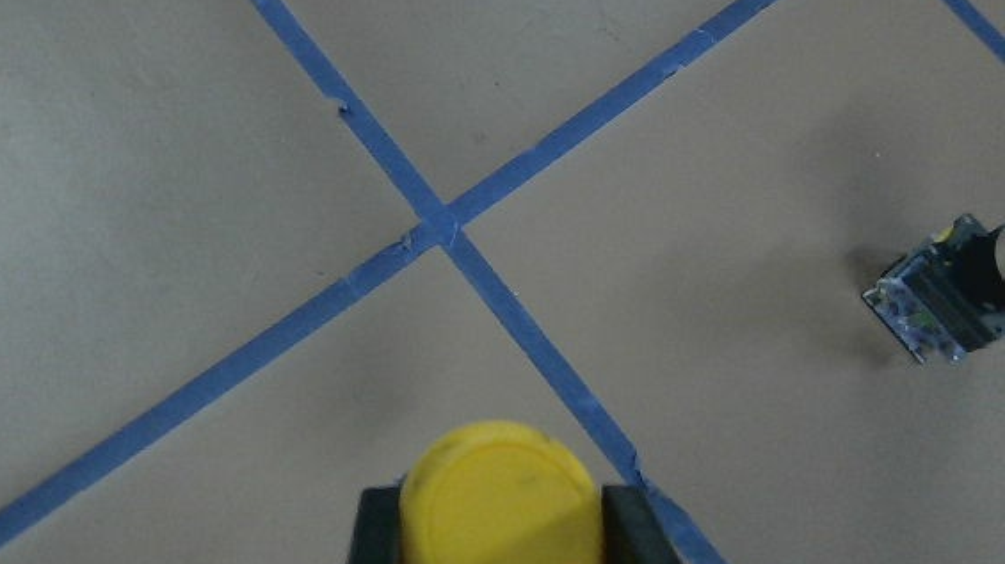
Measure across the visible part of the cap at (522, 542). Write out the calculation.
Physical span ≈ 3.6 cm
Edges: (401, 542), (603, 542)
Apparent span = 603 − 401 = 202 px
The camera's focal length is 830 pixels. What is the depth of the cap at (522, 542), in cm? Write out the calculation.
Depth = focal length × physical span / apparent span = 830 × 3.6 / 202 = 14.8 cm
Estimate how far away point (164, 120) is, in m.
0.302
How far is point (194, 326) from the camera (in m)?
0.281
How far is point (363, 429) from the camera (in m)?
0.275
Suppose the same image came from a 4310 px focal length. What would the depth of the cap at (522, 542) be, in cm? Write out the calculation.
Depth = focal length × physical span / apparent span = 4310 × 3.6 / 202 = 76.8 cm
